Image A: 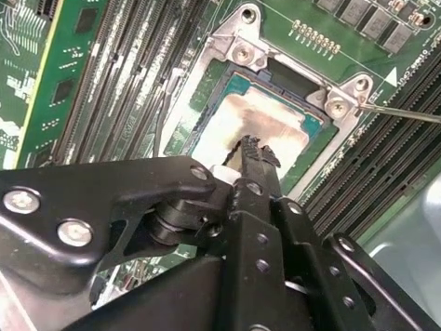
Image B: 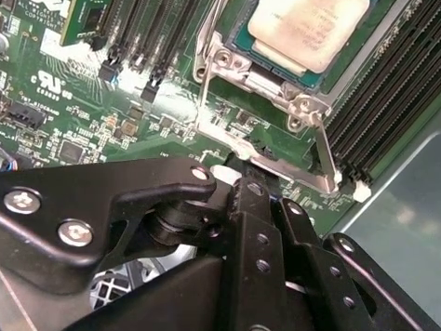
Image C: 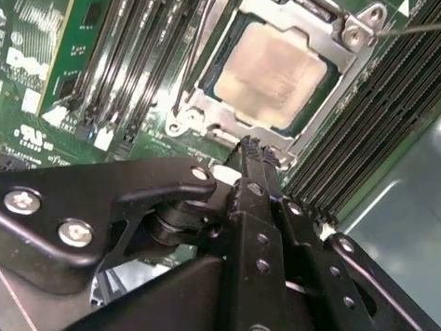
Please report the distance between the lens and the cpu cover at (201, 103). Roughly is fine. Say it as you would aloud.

eighteen centimetres

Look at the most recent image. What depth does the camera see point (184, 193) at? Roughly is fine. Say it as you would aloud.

eleven centimetres

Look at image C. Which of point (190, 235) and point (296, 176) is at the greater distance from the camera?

point (296, 176)

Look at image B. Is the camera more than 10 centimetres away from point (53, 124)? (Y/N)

Y

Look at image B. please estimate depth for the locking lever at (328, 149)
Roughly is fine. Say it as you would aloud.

nineteen centimetres

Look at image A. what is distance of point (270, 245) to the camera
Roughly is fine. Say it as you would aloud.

nine centimetres

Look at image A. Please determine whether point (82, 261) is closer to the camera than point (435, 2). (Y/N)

Y

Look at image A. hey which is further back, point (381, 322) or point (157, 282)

point (381, 322)

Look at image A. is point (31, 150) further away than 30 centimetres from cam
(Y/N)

N

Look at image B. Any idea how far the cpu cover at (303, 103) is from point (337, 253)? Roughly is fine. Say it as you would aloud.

nine centimetres

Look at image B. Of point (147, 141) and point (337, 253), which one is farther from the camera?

point (147, 141)

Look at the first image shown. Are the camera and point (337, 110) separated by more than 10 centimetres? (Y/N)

Y

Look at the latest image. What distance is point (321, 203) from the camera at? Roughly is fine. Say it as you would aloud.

twenty-two centimetres

